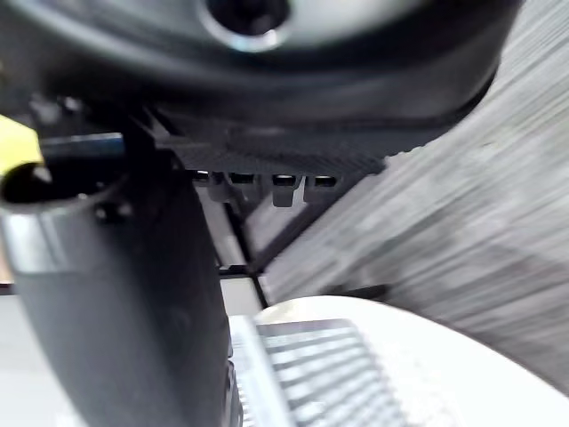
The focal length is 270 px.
Operator: depth of point x=189, y=229
[a] 1.4 inches
[b] 6.6 inches
[c] 4.0 inches
[d] 2.4 inches
Robot: d
Operator: depth of point x=105, y=362
[a] 2.0 inches
[b] 4.2 inches
Robot: a
Operator: depth of point x=368, y=152
[a] 2.7 inches
[b] 1.3 inches
[c] 0.6 inches
[d] 0.3 inches
Robot: a
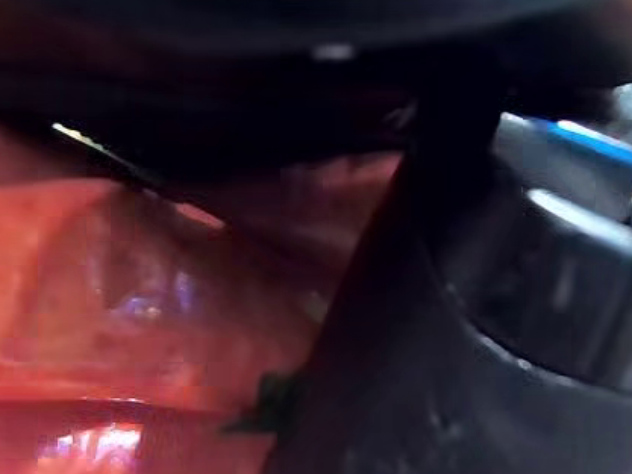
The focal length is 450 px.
Operator: depth of the carrot @ x=21, y=271
[a] 2.3 inches
[b] 5.0 inches
Robot: a
Operator: depth of point x=338, y=353
[a] 4.8 inches
[b] 2.2 inches
Robot: b
Operator: depth of point x=47, y=299
[a] 8.9 inches
[b] 2.3 inches
[c] 1.2 inches
[d] 4.5 inches
Robot: b
